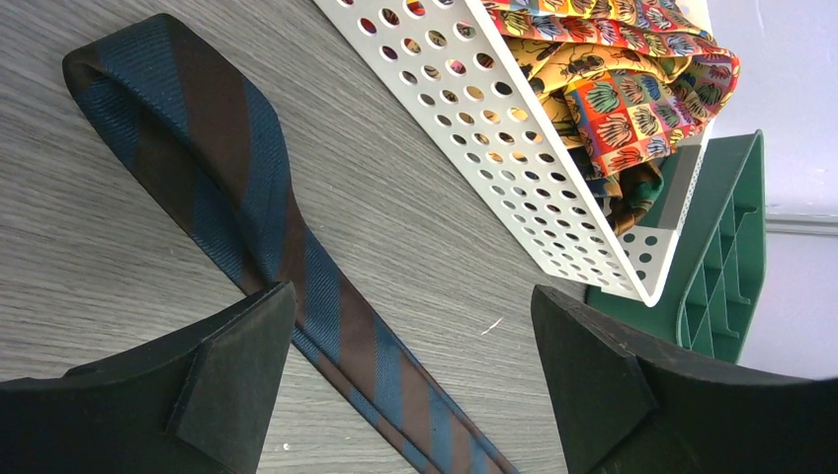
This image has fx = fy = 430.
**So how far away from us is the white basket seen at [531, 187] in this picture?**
about 9.2 in

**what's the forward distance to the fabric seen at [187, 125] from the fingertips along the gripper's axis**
about 1.6 in

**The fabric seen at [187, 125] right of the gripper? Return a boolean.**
false

